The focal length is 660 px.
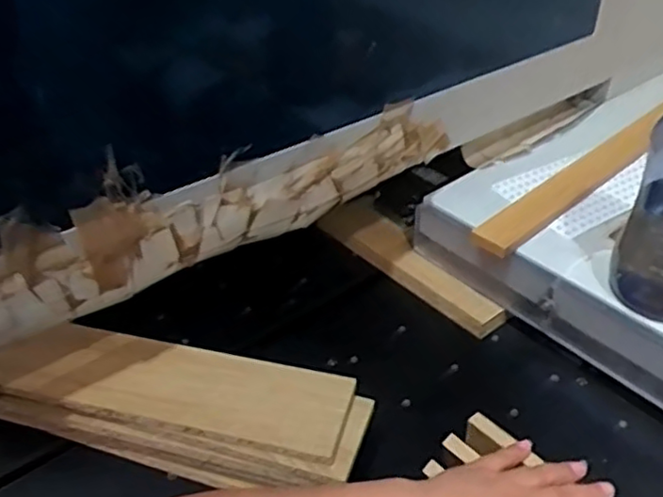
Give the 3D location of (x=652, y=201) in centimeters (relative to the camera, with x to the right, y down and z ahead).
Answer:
(29.4, -4.3, 59.5)

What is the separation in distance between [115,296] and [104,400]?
9.8cm

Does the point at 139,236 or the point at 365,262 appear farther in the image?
the point at 365,262

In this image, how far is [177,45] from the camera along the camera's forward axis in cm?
86.2

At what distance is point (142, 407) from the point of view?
0.580 metres

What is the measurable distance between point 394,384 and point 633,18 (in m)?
0.646

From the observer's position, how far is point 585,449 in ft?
2.093

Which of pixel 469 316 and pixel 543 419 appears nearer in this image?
pixel 543 419

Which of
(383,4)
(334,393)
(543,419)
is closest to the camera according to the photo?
(334,393)

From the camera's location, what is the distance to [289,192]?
0.642 metres

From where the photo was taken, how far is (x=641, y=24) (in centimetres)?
95.7

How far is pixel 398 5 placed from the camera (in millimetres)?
1033

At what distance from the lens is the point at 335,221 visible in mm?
903

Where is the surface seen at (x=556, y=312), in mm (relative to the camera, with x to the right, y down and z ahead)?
(241, 68, 698)

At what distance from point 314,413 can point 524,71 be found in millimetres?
510

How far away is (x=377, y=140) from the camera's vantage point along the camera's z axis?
2.281ft

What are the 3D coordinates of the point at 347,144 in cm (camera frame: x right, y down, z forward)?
(1.6, -10.6, 67.1)

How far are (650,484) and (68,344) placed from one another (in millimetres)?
563

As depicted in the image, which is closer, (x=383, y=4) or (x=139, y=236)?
(x=139, y=236)

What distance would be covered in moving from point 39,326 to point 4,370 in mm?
111

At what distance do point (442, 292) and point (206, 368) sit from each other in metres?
0.318

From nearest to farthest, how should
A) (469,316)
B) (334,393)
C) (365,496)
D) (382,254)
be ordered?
(365,496) < (334,393) < (469,316) < (382,254)

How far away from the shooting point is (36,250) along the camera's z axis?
1.644 feet
